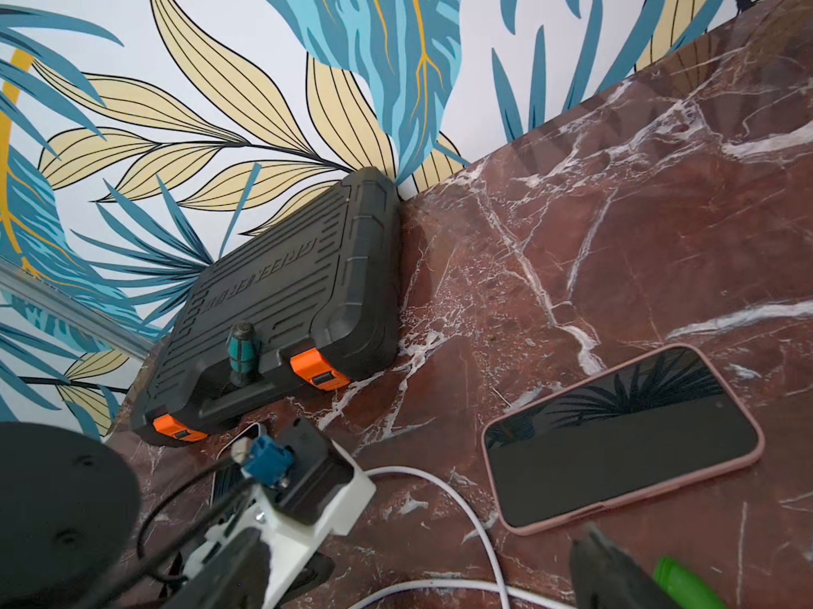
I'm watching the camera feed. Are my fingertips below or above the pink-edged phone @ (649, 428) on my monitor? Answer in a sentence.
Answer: In the picture, the fingertips are below the pink-edged phone @ (649, 428).
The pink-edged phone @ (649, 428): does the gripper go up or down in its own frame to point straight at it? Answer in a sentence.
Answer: To aim directly at the pink-edged phone @ (649, 428), the end effector must shift, in its own frame, down.
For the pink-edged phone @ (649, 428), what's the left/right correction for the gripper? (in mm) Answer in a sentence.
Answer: Seen from the wrist camera, the pink-edged phone @ (649, 428) is offset from the fingertips by 137 millimetres right.
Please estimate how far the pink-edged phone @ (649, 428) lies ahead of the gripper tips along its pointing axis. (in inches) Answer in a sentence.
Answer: To be level with the pink-edged phone @ (649, 428), the gripper must still advance 5 inches.
